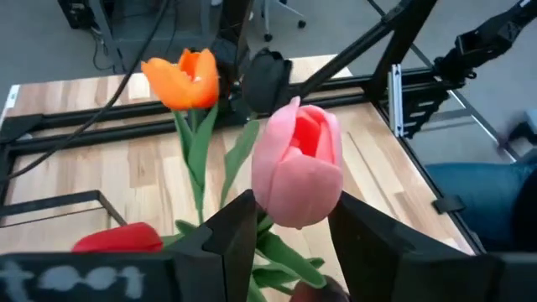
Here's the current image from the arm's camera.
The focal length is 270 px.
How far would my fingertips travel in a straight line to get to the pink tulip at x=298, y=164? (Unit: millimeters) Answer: 28
